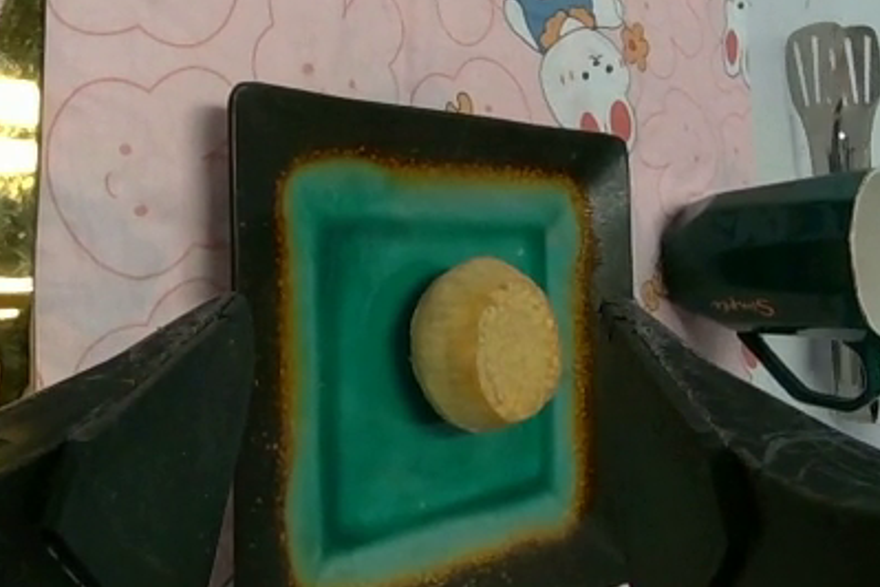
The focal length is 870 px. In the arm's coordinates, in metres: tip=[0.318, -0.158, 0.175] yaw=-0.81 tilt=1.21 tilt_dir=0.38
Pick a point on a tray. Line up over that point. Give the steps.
Tray: at (398, 537)
Going straight down, the gripper lands at: (73, 337)
Gap right in the image ~ 0.123 m
Gap up in the image ~ -0.073 m
Image right, in the arm's axes = (cos(yaw), sin(yaw)) = (cos(-0.81), sin(-0.81)) = (0.689, -0.724)
Image up, in the arm's axes = (-sin(yaw), cos(yaw)) = (0.724, 0.689)
Move = gap right * image right + gap up * image up = 0.123 * (0.689, -0.724) + (-0.073) * (0.724, 0.689) = (0.032, -0.139) m
New position = tip + move = (0.318, -0.158) + (0.032, -0.139) = (0.350, -0.297) m
Length of the move = sqrt(0.032**2 + (-0.139)**2) = 0.143 m
Lined up already (within 0.02 m)? 0.143 >= 0.02, so no
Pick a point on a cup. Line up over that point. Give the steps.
Cup: at (819, 257)
Going straight down, the gripper lands at: (73, 337)
Gap right in the image ~ 0.293 m
Gap up in the image ~ 0.041 m
Image right, in the arm's axes = (cos(yaw), sin(yaw)) = (cos(-0.81), sin(-0.81)) = (0.689, -0.724)
Image up, in the arm's axes = (-sin(yaw), cos(yaw)) = (0.724, 0.689)
Move = gap right * image right + gap up * image up = 0.293 * (0.689, -0.724) + 0.041 * (0.724, 0.689) = (0.232, -0.184) m
New position = tip + move = (0.318, -0.158) + (0.232, -0.184) = (0.550, -0.342) m
Length of the move = sqrt(0.232**2 + (-0.184)**2) = 0.296 m
Lined up already (within 0.02 m)? 0.296 >= 0.02, so no
